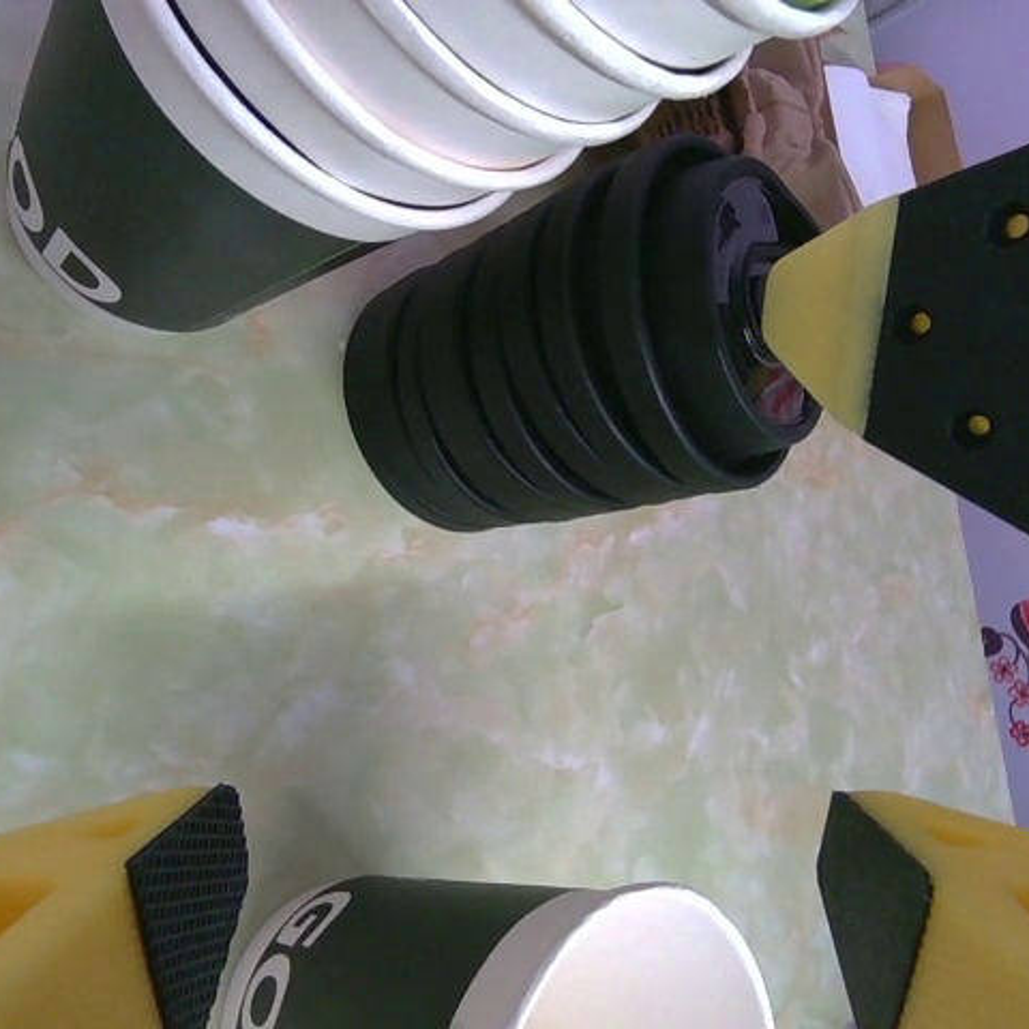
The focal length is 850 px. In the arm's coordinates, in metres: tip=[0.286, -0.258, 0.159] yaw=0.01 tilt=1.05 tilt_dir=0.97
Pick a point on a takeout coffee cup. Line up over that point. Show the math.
Takeout coffee cup: at (500, 965)
Where the gripper would land: (91, 761)
Gap right in the image ≈ 0.043 m
Gap up in the image ≈ -0.033 m
Image right, in the arm's axes = (cos(yaw), sin(yaw)) = (cos(0.01), sin(0.01)) = (1.000, 0.010)
Image up, in the arm's axes = (-sin(yaw), cos(yaw)) = (-0.010, 1.000)
Move = gap right * image right + gap up * image up = 0.043 * (1.000, 0.010) + (-0.033) * (-0.010, 1.000) = (0.043, -0.033) m
Target = tip + move = (0.286, -0.258) + (0.043, -0.033) = (0.329, -0.291) m
Length of the move = sqrt(0.043^2 + (-0.033)^2) = 0.054 m
Lined up before the move (within 0.02 m)? 0.054 >= 0.02, so no
